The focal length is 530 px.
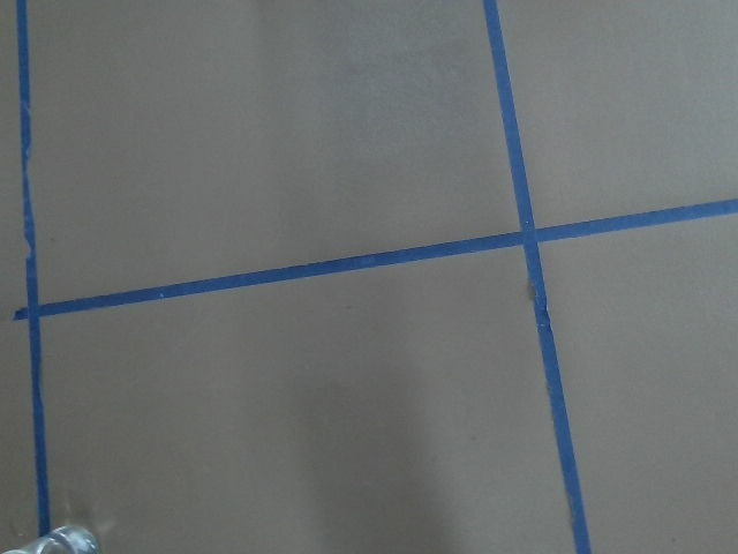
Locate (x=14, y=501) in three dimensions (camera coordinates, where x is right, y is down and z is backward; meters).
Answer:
(-0.285, 0.181, -0.424)

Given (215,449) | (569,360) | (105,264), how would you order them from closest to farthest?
(569,360) → (215,449) → (105,264)

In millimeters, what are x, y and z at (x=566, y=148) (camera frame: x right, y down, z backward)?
(146, -94, -397)

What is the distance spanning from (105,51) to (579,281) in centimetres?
43.1

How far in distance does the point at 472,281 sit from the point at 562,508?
0.560 ft

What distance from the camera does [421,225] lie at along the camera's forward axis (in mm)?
405

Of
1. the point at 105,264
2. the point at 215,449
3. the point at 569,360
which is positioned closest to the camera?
the point at 569,360

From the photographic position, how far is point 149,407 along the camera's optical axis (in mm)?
418

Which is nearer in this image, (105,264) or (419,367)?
(419,367)

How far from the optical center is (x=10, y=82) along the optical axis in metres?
0.464

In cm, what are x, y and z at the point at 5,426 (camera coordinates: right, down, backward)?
(-29.7, 12.3, -43.2)

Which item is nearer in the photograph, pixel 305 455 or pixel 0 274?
pixel 305 455

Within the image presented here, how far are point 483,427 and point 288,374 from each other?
0.149 meters

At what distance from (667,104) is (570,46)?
8.3 centimetres

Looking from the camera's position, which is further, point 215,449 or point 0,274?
point 0,274

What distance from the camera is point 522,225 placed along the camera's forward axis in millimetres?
395

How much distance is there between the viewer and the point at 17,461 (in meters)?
0.428

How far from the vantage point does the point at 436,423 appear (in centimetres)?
38.9

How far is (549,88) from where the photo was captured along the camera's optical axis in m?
0.403

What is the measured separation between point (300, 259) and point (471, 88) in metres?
0.186

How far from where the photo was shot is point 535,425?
380mm

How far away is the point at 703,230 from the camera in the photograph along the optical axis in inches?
14.91

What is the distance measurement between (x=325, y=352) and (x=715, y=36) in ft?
1.221
